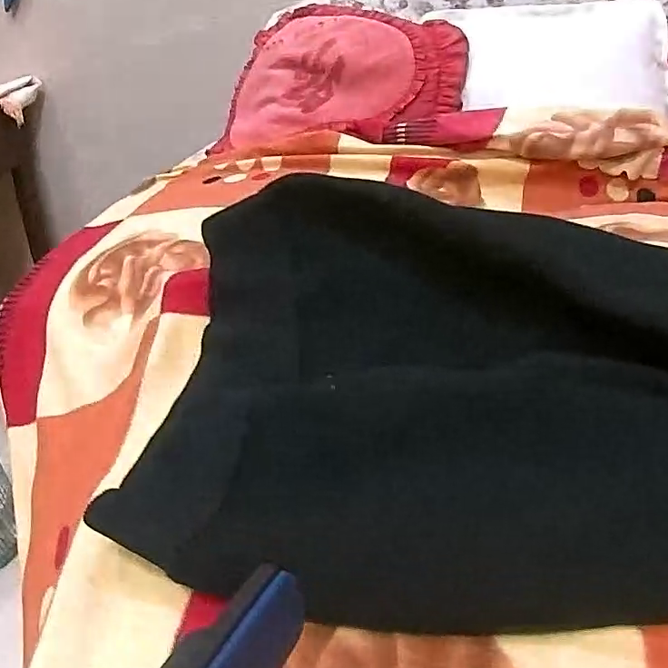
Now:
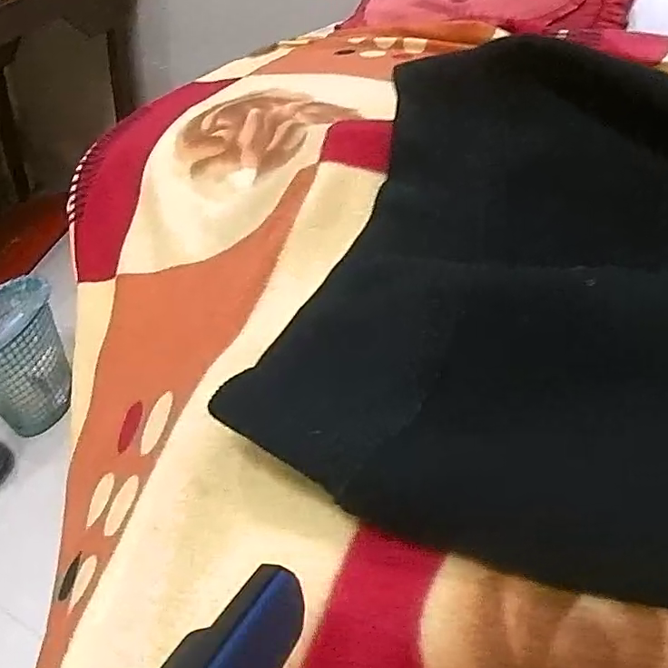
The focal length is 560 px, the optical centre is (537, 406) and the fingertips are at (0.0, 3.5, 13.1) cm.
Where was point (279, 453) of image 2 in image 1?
[133, 548]
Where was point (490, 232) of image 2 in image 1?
[287, 353]
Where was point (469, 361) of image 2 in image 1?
[254, 464]
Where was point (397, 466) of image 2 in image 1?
[211, 548]
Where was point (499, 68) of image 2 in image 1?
[285, 212]
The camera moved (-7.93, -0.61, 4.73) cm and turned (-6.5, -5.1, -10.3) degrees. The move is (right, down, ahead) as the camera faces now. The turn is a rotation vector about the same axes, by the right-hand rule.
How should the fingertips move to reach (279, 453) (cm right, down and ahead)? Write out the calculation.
Same point in image 1: (133, 548)
Lens distortion: too large to triangulate
Depth ~ 14.6 cm
Right of the camera ~ -7.3 cm
Down from the camera ~ 1.3 cm
From the fingertips = (right, down, depth) - fingertips = (-7.3, 1.3, 14.6) - (0.0, 3.5, 13.1) = (-7.3, -2.2, 1.5) cm
Between the fingers? no
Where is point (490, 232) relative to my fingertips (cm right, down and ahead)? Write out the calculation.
Same point in image 1: (287, 353)
Lens distortion: too large to triangulate
Depth ~ 23.0 cm
Right of the camera ~ -2.0 cm
Down from the camera ~ -7.4 cm
From the fingertips = (right, down, depth) - fingertips = (-2.0, -7.4, 23.0) - (0.0, 3.5, 13.1) = (-2.0, -10.9, 9.9) cm
Between the fingers? no
